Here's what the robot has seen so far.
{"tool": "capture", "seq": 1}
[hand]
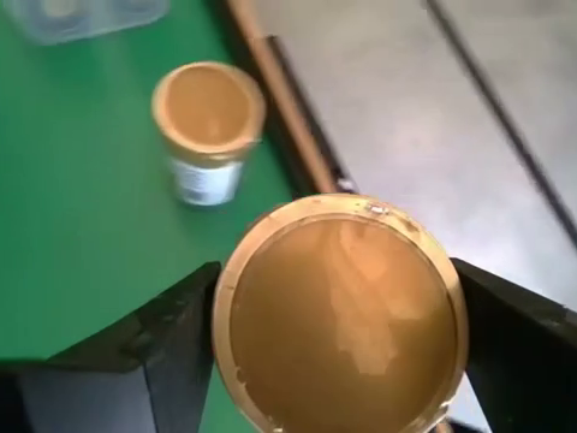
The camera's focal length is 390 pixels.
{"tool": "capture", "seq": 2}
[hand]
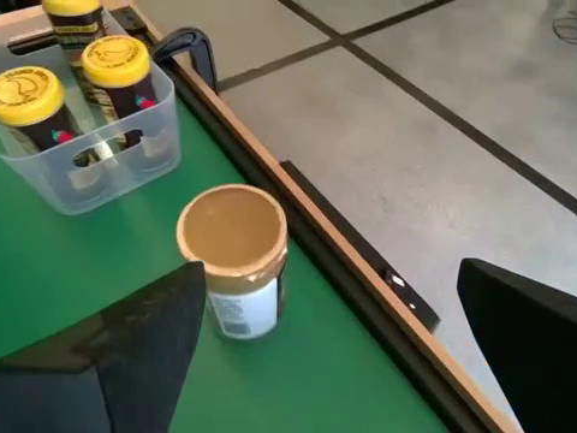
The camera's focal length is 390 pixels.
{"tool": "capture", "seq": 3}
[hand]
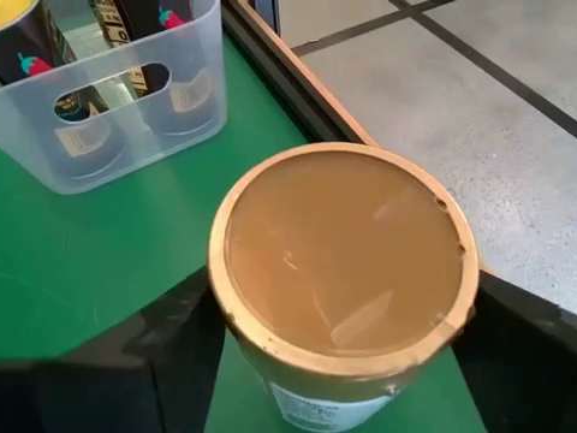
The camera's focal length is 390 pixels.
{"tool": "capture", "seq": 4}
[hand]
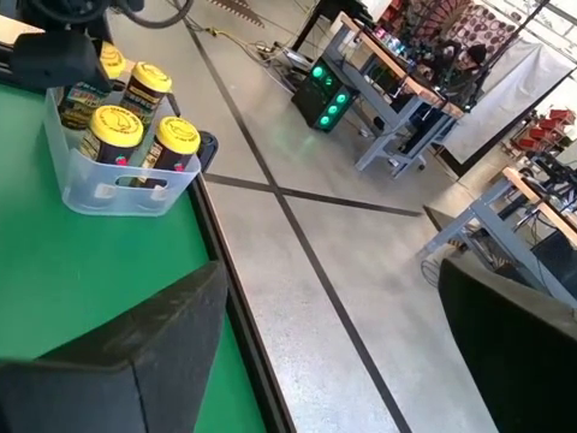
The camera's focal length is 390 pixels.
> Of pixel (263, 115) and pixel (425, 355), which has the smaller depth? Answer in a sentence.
Pixel (425, 355) is nearer the lens.
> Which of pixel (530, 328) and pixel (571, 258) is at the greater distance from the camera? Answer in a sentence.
I'd go with pixel (571, 258).
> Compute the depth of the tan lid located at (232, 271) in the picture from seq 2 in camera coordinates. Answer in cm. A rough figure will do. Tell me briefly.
Somewhere near 19 cm.
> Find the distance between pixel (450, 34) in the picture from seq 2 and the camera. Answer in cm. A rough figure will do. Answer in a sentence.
It's 207 cm away.
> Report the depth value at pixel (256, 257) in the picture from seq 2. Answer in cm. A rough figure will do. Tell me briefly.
Around 20 cm.
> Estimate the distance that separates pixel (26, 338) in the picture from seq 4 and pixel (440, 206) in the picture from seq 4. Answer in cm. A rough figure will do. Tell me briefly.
About 403 cm.
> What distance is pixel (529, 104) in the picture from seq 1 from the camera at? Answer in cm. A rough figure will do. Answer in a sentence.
I'd say 159 cm.
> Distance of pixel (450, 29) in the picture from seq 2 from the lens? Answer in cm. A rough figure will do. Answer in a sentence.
Its depth is about 210 cm.
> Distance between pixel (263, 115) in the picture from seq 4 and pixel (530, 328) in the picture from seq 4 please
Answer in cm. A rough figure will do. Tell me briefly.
Best guess: 307 cm.
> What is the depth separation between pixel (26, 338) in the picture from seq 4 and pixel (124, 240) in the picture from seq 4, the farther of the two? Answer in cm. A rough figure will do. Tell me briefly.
Around 12 cm, I think.
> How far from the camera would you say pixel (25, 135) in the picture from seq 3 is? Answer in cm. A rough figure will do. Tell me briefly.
19 cm.
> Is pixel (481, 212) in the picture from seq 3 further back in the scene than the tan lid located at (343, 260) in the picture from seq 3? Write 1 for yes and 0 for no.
1
